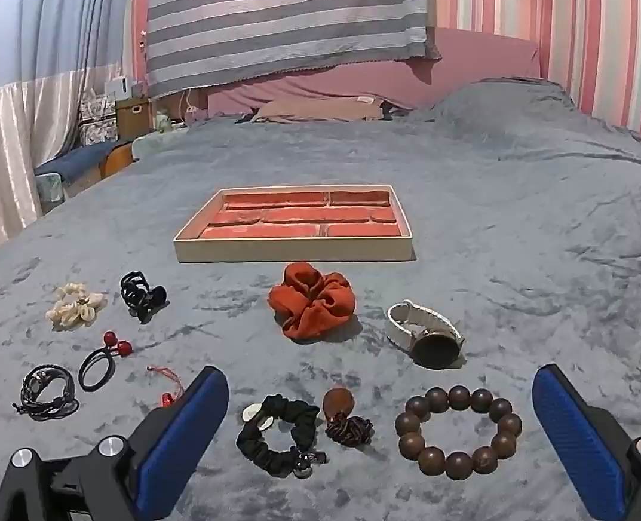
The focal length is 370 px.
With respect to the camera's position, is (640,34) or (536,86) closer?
(640,34)

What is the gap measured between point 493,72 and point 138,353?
2.197 m

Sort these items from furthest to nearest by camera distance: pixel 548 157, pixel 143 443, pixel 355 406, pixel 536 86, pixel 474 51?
pixel 474 51, pixel 536 86, pixel 548 157, pixel 355 406, pixel 143 443

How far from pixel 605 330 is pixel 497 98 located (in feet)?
5.074

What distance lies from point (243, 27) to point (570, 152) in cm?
191.0

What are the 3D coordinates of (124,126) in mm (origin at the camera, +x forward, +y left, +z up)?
(2089, 1325, 871)

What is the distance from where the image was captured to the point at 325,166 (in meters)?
0.944

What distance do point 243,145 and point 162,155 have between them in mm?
310

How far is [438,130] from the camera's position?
1458mm

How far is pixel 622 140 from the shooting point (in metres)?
0.852

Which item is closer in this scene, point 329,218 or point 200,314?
point 200,314

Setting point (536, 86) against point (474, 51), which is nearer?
point (536, 86)

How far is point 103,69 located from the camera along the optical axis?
6.639 feet

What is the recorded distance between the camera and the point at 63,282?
48.0cm

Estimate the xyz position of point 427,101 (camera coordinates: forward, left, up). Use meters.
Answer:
(1.907, -0.583, 0.914)

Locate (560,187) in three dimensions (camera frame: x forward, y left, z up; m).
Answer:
(0.604, -0.464, 0.148)

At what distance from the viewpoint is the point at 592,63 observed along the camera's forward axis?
1.214 metres

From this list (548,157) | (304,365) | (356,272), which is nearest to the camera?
(304,365)

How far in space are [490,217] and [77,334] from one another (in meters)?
0.659

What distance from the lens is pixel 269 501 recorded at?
21.0 cm

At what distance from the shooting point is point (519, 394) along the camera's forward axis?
0.907 feet

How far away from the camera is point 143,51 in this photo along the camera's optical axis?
80.86 inches

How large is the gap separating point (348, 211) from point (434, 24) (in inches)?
70.48
